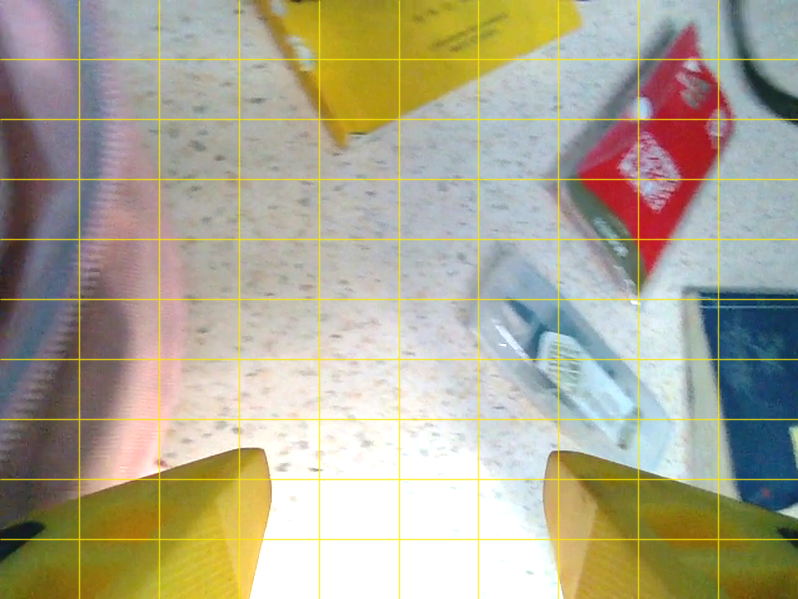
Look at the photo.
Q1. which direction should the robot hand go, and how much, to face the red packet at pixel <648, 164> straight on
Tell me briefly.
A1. You'd go 132mm to the right and 18mm up.

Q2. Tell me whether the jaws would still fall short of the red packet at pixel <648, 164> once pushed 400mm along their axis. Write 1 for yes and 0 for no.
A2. 0

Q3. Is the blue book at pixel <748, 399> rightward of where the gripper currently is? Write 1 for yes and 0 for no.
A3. 1

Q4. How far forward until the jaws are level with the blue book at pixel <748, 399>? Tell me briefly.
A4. The blue book at pixel <748, 399>: 165mm.

